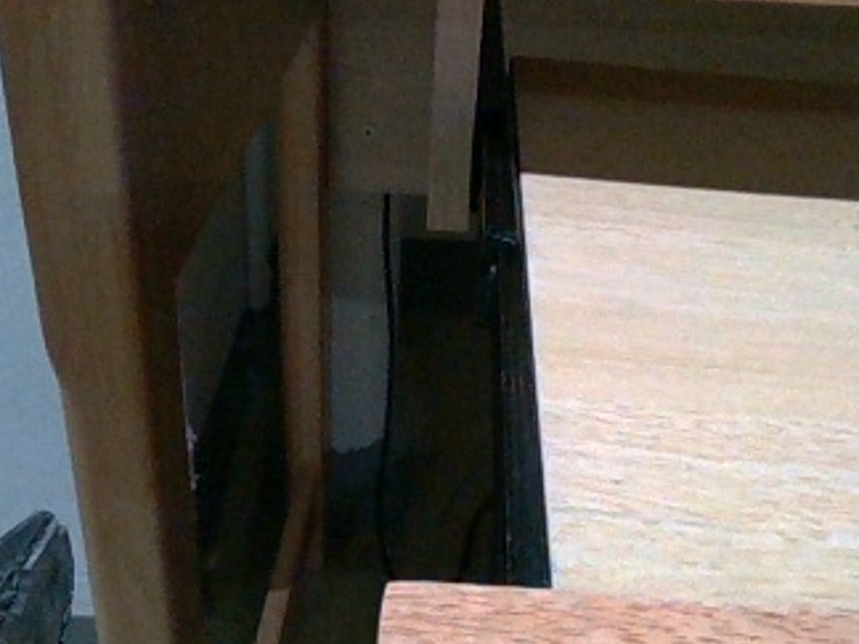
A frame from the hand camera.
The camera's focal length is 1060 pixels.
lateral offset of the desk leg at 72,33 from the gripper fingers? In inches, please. I'd say 4.1 in to the left.
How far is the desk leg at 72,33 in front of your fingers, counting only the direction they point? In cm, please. Around 23.8 cm to go.
